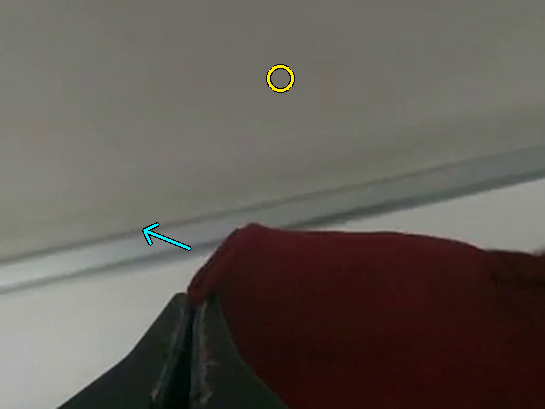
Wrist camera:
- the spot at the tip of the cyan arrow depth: 593mm
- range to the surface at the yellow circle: 478mm
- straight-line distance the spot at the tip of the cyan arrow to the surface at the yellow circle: 192mm
